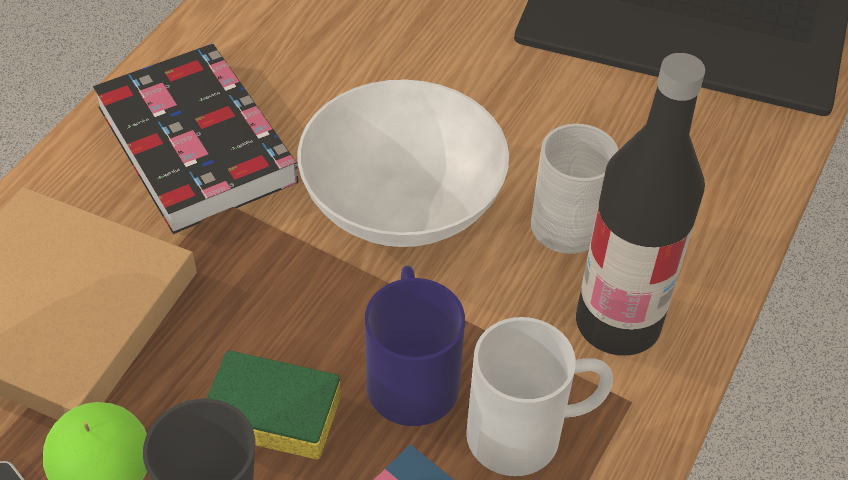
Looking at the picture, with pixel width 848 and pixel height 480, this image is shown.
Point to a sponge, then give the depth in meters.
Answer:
(280, 401), 0.969 meters

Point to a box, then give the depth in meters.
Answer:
[77, 300], 1.028 meters

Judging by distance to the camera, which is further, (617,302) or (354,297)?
(354,297)

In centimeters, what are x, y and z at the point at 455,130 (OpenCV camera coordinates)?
(3.0, -10.5, 116.6)

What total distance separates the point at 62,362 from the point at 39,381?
2.4 cm

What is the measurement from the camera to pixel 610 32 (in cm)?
128.9

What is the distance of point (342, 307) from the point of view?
1068 millimetres

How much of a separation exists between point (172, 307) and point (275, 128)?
0.765ft

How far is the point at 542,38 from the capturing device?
1.281m

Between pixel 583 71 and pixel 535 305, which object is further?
pixel 583 71

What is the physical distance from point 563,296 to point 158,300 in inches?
13.96

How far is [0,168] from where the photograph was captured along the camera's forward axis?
2285 mm

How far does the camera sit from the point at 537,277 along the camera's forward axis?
43.16 inches

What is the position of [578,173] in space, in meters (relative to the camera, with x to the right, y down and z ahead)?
(0.143, -0.062, 1.124)

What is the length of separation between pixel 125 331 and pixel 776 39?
74.2 cm

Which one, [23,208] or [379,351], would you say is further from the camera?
[23,208]

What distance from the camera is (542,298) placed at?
1082 millimetres

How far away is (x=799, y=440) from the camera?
1956 millimetres

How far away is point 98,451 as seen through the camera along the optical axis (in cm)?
89.5
